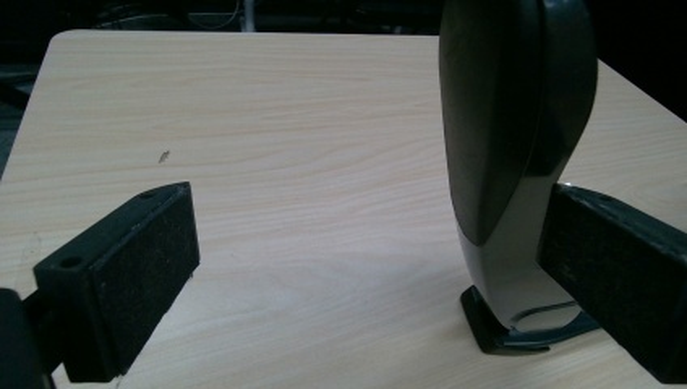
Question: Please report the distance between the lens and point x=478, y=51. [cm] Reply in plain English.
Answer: Somewhere near 6.9cm.

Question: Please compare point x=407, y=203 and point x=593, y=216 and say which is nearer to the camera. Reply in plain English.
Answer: The nearer one is point x=593, y=216.

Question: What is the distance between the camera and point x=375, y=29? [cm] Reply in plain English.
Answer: About 116.7cm.

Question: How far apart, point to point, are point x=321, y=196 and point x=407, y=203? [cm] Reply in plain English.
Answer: I'd say 7.7cm.

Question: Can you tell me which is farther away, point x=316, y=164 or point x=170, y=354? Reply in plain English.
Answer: Point x=316, y=164 is farther.

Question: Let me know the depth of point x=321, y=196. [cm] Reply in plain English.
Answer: The camera is 29.9cm from point x=321, y=196.

